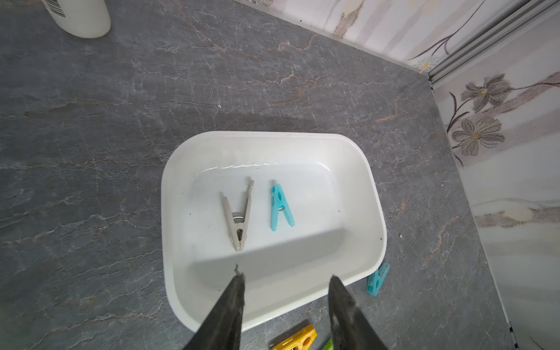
### Which way to the box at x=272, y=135 from the tool tip, left or right?
A: left B: right
A: left

### Please tell me the depth of the box as seen from the camera.
A: 21.3 centimetres B: 66.3 centimetres C: 117.0 centimetres D: 37.5 centimetres
A: 21.3 centimetres

